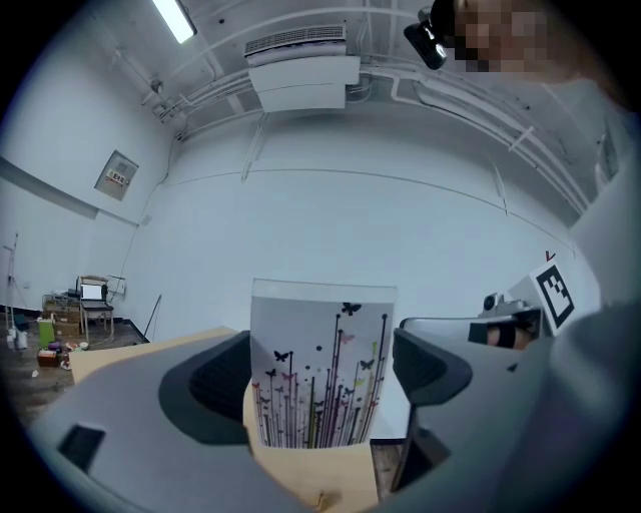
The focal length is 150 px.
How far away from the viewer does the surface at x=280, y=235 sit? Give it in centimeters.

109.0 centimeters

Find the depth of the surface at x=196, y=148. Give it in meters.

1.536 meters

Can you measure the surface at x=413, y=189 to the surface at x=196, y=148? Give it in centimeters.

277.9 centimeters

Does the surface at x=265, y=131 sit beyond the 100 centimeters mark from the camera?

Yes

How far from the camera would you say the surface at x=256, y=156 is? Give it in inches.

52.6 inches

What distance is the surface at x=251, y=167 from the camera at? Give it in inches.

50.0 inches

